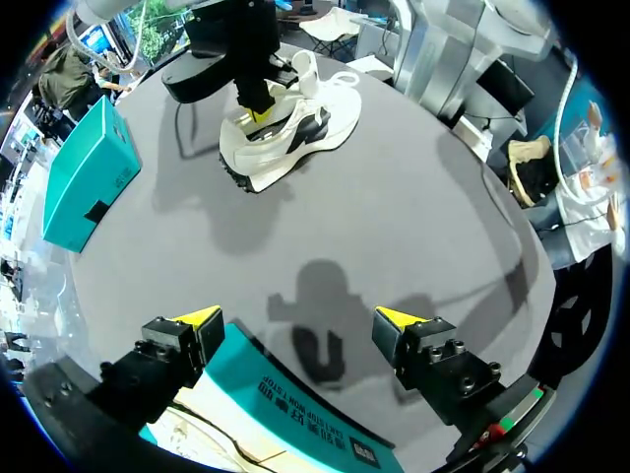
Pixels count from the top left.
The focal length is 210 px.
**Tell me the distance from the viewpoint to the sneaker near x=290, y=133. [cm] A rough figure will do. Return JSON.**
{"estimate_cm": 26}

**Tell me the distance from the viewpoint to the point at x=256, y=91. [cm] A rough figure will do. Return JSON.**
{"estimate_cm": 19}

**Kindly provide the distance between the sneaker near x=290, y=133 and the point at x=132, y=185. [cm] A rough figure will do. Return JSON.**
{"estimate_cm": 38}

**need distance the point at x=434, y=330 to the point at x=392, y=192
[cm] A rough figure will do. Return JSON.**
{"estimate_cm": 29}

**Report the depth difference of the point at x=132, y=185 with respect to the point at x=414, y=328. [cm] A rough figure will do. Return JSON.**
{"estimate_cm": 26}

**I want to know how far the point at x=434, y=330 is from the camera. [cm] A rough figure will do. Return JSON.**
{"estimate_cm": 7}

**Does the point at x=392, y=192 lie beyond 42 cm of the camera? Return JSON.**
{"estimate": false}

